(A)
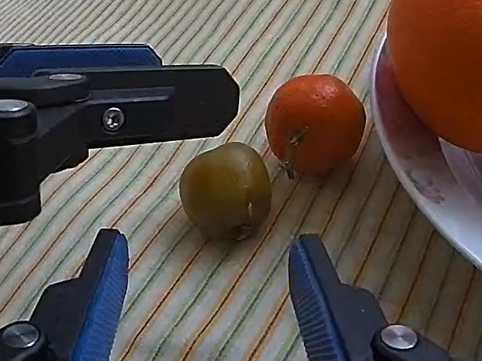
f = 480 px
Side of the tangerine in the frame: right.
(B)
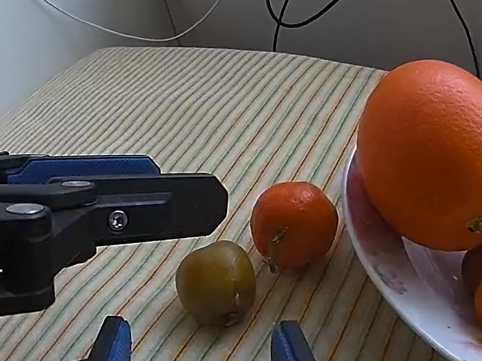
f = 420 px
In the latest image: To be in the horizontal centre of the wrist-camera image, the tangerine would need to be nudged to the left.
